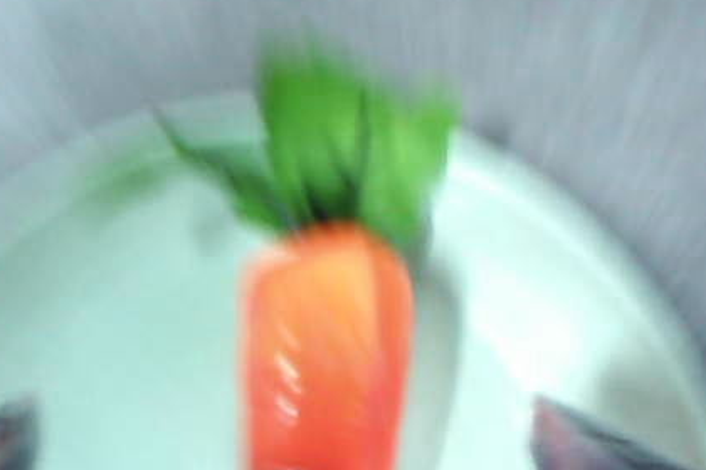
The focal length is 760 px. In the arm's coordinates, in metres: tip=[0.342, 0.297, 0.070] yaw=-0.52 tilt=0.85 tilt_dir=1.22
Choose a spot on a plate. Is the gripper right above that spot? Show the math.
Plate: at (81, 294)
Going straight down, the gripper lands at: (302, 437)
Error right in the picture ≈ -0.068 m
Error up in the picture ≈ 0.050 m
Picture right, in the arm's axes = (cos(yaw), sin(yaw)) = (cos(-0.52), sin(-0.52)) = (0.868, -0.497)
Picture up, in the arm's axes = (-sin(yaw), cos(yaw)) = (0.497, 0.868)
Move = error right × picture right + error up × picture up = -0.068 × (0.868, -0.497) + 0.050 × (0.497, 0.868) = (-0.034, 0.077) m
Goal = tip + move = (0.342, 0.297) + (-0.034, 0.077) = (0.308, 0.374) m
Length of the move = √((-0.034)² + 0.077²) = 0.084 m
Lined up (within 0.02 m)? 0.084 ≥ 0.02, so no
